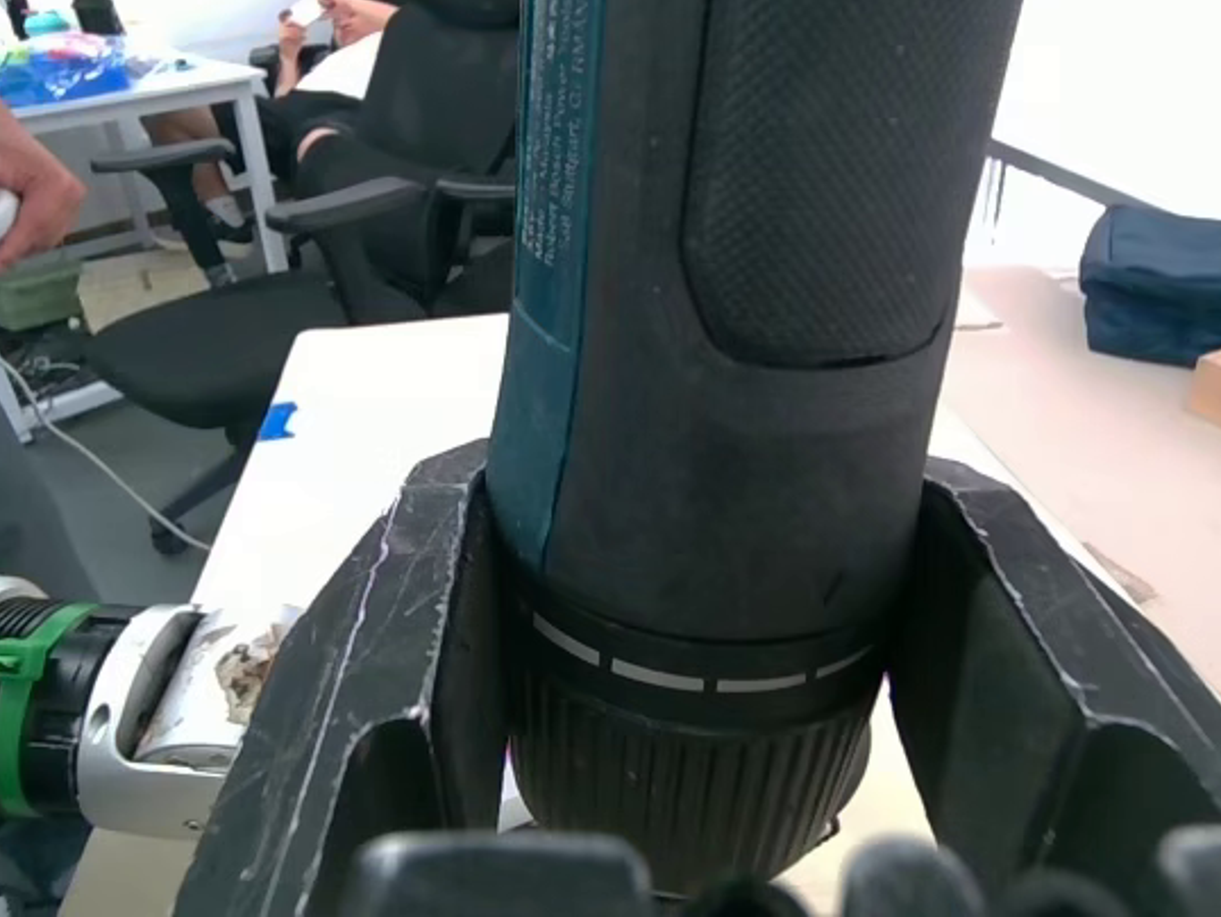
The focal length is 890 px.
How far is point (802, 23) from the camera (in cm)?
5.5
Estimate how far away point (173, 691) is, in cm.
23.0
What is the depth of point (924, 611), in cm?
7.7
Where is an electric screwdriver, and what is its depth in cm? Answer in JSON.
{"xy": [768, 37], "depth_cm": 5.6}
